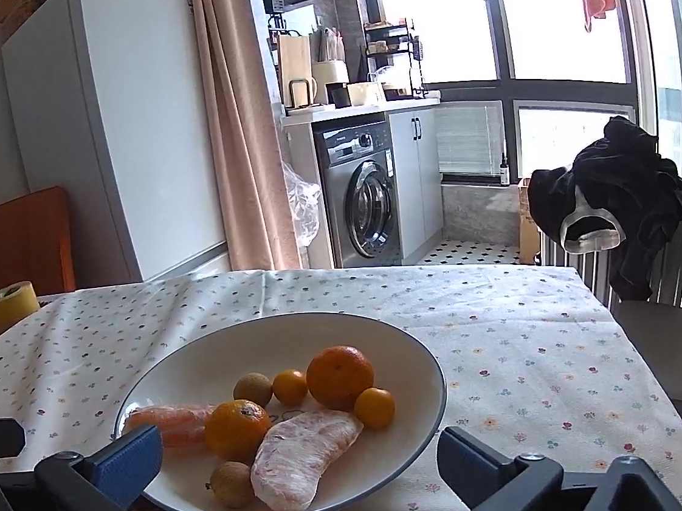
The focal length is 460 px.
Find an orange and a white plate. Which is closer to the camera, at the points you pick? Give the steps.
Orange: pixel (340, 373), depth ≈ 28.3 cm
White plate: pixel (201, 373), depth ≈ 33.3 cm
Compare the depths: 28.3 < 33.3
Closer: orange
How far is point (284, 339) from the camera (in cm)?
35.1
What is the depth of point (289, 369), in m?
0.34
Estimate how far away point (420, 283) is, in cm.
47.3
